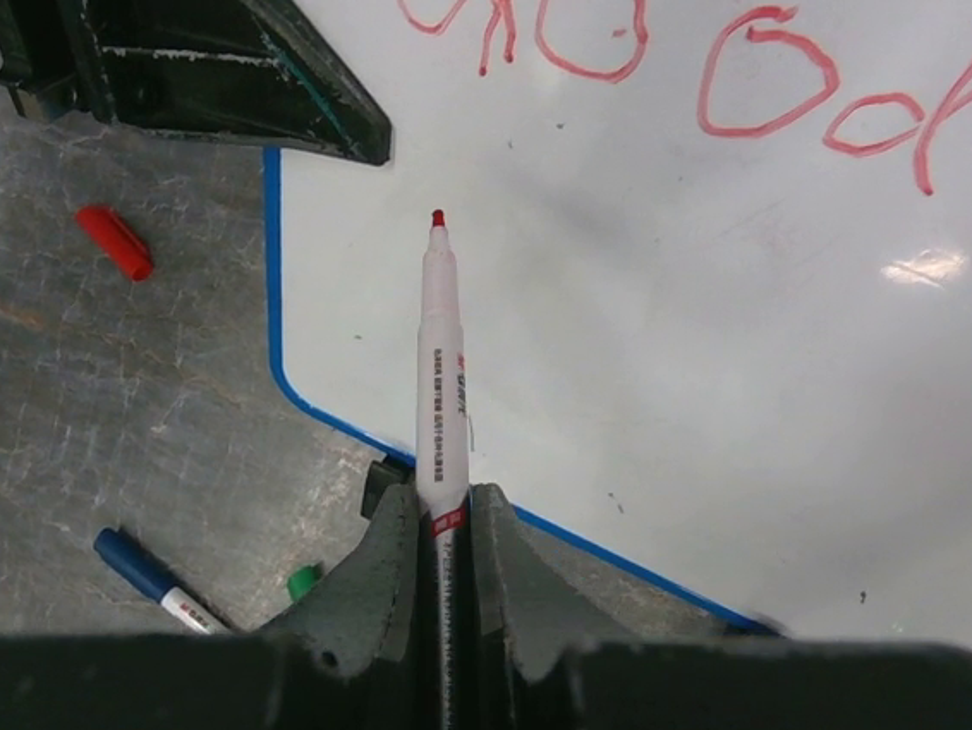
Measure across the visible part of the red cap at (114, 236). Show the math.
Real span ≈ 4.4 cm
Edges: (86, 206), (149, 274)
Span in pixels = sqrt((149 - 86)^2 + (274 - 206)^2) = 93 px
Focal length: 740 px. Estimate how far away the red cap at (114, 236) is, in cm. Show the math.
Depth = focal length * real span / span in pixels = 740 * 4.4 / 93 = 35.0 cm
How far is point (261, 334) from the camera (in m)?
0.333
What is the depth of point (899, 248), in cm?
17.1
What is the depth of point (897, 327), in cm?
18.3
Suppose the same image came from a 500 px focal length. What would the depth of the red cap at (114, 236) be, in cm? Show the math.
Depth = focal length * real span / span in pixels = 500 * 4.4 / 93 = 23.7 cm
